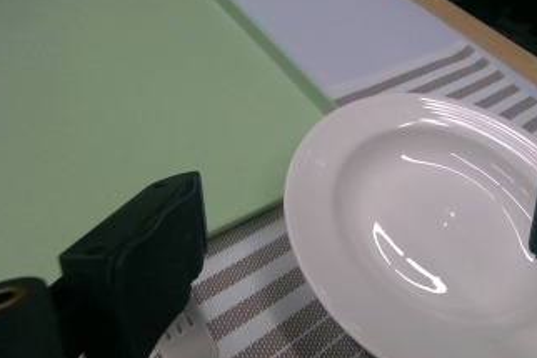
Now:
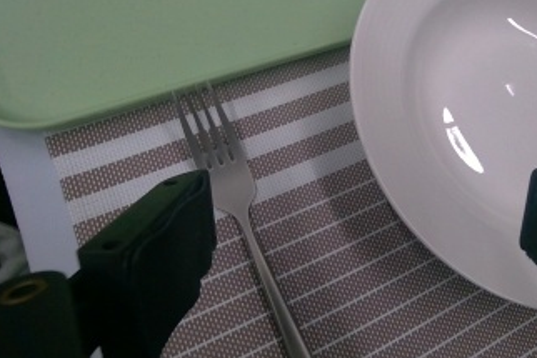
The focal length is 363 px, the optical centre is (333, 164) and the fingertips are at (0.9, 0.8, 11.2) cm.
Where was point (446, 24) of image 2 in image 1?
[358, 169]
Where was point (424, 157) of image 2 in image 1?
[366, 279]
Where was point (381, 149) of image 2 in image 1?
[323, 278]
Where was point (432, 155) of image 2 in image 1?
[374, 276]
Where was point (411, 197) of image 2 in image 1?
[361, 318]
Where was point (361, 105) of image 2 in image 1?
[300, 245]
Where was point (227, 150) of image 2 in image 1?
[186, 318]
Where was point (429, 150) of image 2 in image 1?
[370, 272]
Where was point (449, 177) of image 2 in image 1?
[394, 293]
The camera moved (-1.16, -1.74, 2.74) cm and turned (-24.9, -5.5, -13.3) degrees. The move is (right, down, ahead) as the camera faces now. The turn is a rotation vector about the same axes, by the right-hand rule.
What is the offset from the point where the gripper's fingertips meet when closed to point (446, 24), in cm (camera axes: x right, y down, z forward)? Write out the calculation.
Same point in image 1: (358, 169)
Lens distortion: small
Corrected for the turn = (358, 169) rotated by (24.9, 5.5, 13.3) degrees = (415, 13)
Shift in x = 415 - 446 = -31 px
Pixels from centre = 415 - 333 = 82 px
Depth = (focal length * move right - pixels from centre * move ahead) / shift = (363 * (-1.16) - 82 * 2.74) / (-31) = (-421.08 - 224.68) / (-31) = -645.76 / (-31) = 20.8 cm
Right of the camera = (x - centre x) * depth / focal length = (446 - 333) * 20.8 / 363 = 6.5 cm
Down from the camera = (y - centre y) * depth / focal length = (24 - 164) * 20.8 / 363 = -8.0 cm
From the fingertips = (right, down, depth) - fingertips = (6.5, -8.0, 20.8) - (0.9, 0.8, 11.2) = (5.6, -8.8, 9.6) cm
Between the fingers? no
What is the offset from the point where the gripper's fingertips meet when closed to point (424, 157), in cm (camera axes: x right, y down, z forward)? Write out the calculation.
Same point in image 1: (366, 279)
Lens distortion: small
Corrected for the turn = (366, 279) rotated by (24.9, 5.5, 13.3) degrees = (391, 127)
Shift in x = 391 - 424 = -33 px
Pixels from centre = 391 - 333 = 58 px
Depth = (focal length * move right - pixels from centre * move ahead) / shift = (363 * (-1.16) - 58 * 2.74) / (-33) = (-421.08 - 158.92) / (-33) = -580 / (-33) = 17.6 cm
Right of the camera = (x - centre x) * depth / focal length = (424 - 333) * 17.6 / 363 = 4.4 cm
Down from the camera = (y - centre y) * depth / focal length = (157 - 164) * 17.6 / 363 = -0.3 cm
From the fingertips = (right, down, depth) - fingertips = (4.4, -0.3, 17.6) - (0.9, 0.8, 11.2) = (3.5, -1.1, 6.4) cm
Between the fingers? no
